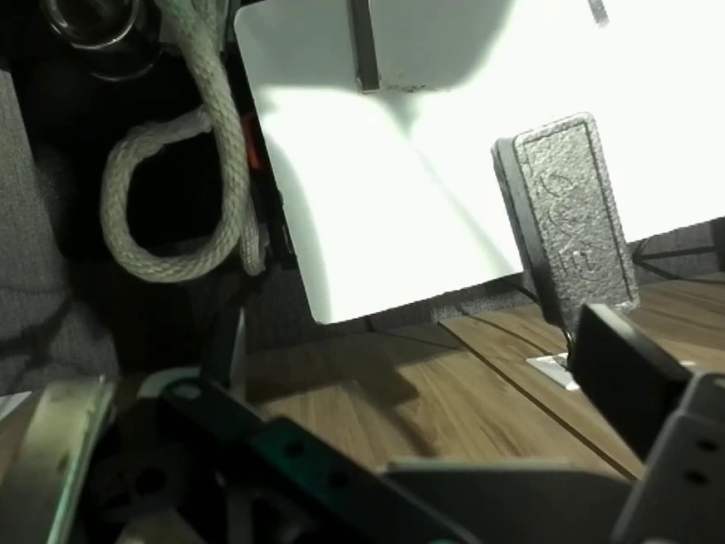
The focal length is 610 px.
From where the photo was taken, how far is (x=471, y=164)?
382mm

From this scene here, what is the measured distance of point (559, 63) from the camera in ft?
1.25

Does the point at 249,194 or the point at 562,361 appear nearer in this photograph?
the point at 249,194

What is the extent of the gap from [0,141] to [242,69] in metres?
1.11

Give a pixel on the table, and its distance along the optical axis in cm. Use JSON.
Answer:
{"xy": [336, 216], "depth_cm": 37.6}

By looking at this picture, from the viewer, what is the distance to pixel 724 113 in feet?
1.31

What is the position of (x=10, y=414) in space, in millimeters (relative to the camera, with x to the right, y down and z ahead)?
(-710, 287, 1170)

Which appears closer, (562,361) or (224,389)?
(224,389)

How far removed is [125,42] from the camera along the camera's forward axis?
341 mm

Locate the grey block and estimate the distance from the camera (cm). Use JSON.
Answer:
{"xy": [576, 207], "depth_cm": 37.6}

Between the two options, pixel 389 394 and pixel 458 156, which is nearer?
pixel 458 156

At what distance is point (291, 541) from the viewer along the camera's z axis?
8.3 centimetres

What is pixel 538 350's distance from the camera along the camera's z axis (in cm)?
109.7

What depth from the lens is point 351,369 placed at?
1129mm

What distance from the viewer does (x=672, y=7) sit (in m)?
0.39

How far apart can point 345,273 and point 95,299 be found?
3.515 feet

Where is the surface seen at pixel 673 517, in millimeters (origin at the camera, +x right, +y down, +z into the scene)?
(38, 31, 81)

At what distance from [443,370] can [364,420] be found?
209 millimetres

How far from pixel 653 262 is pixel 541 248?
118.5 centimetres
